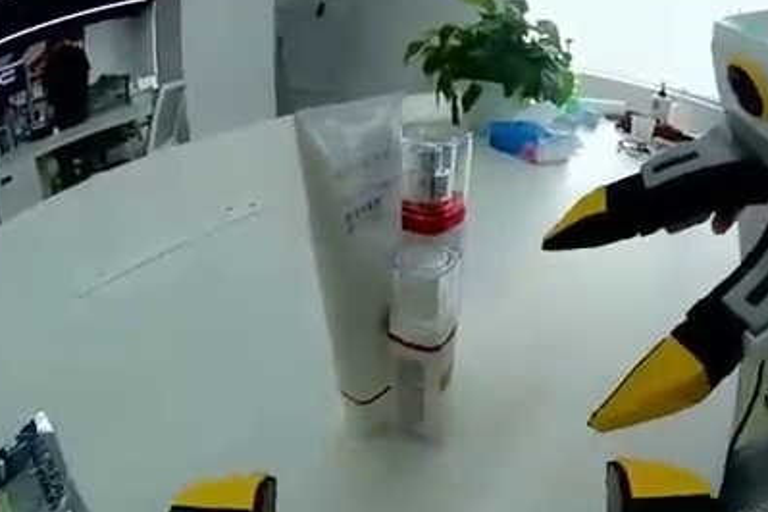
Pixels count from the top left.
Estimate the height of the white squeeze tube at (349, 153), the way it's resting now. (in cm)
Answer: 18.4 centimetres
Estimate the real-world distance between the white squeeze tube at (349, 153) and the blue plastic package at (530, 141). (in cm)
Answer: 64.5 centimetres
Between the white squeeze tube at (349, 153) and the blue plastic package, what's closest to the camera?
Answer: The white squeeze tube
